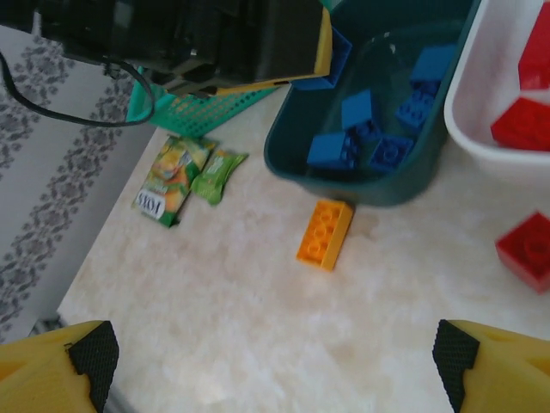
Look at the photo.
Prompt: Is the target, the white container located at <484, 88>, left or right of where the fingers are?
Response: Right, as far as I can tell.

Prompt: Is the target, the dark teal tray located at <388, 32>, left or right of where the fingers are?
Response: Right, as far as I can tell.

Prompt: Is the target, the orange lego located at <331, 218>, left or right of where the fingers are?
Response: Right, as far as I can tell.

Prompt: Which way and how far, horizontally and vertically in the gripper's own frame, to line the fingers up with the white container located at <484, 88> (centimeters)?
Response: It's 17.9 cm to the right and 4.2 cm up.

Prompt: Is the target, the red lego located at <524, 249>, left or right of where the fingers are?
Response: Right, as far as I can tell.

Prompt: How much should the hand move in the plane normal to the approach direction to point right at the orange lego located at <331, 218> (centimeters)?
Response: The in-plane displacement from the gripper axis to the orange lego located at <331, 218> amounts to 5.3 cm to the right and 7.4 cm down.

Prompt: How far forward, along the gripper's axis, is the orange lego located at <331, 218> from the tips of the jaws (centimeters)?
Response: Looks like 21.6 cm.

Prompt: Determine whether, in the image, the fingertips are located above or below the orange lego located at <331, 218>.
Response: The fingertips appear below the orange lego located at <331, 218> in the image.

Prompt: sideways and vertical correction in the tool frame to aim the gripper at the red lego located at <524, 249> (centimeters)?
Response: The sideways and vertical offset from the gripper's axis to the red lego located at <524, 249> is 15.1 cm to the right and 3.7 cm down.

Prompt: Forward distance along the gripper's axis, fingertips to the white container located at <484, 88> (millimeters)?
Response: Close to 234 mm.

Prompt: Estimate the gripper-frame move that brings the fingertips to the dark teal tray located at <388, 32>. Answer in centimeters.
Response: In the tool frame, the offset from the fingertips to the dark teal tray located at <388, 32> is 13.5 cm to the right, 8.9 cm up and 37.6 cm forward.

